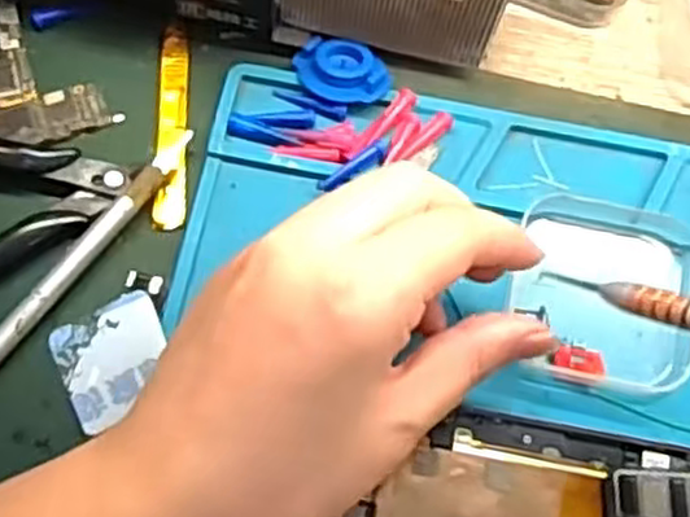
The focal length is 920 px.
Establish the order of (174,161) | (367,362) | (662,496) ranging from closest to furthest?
(367,362) < (662,496) < (174,161)

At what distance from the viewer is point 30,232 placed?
31.9cm

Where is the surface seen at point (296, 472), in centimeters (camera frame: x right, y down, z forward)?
(-1.2, 5.3, 23.0)

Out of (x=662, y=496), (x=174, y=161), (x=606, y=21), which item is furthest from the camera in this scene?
(x=606, y=21)

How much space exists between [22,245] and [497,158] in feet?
0.574

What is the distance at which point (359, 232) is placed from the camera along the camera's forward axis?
24.8cm

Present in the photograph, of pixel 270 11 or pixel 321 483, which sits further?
pixel 270 11

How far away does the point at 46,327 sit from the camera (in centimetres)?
31.2

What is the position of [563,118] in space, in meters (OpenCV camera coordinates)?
(0.084, -0.054, 0.351)

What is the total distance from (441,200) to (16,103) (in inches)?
6.69

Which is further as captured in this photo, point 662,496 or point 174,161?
point 174,161

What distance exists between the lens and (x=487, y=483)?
0.296 metres

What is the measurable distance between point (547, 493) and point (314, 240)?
118mm

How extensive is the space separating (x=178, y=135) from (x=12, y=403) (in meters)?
0.112

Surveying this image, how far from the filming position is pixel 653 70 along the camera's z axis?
0.366m

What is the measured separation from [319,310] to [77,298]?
4.89 inches

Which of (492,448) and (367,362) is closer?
(367,362)

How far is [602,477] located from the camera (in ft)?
0.979

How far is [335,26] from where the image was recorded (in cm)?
34.4

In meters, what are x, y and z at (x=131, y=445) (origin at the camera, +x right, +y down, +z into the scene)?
(-0.057, 0.050, 0.246)

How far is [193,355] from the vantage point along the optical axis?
0.824ft

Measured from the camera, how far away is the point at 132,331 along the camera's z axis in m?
0.314

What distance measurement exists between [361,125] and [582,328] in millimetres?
107
